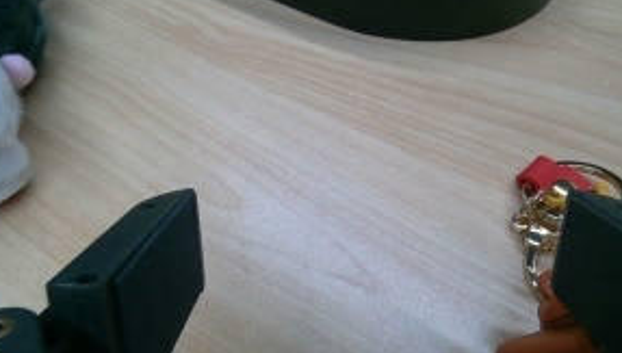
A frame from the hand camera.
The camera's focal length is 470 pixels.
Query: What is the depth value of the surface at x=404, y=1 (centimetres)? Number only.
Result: 18.2
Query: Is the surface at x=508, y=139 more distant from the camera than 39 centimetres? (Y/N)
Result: N
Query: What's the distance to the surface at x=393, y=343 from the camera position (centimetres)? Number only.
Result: 11.8
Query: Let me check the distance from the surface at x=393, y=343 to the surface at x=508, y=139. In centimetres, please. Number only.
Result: 8.5
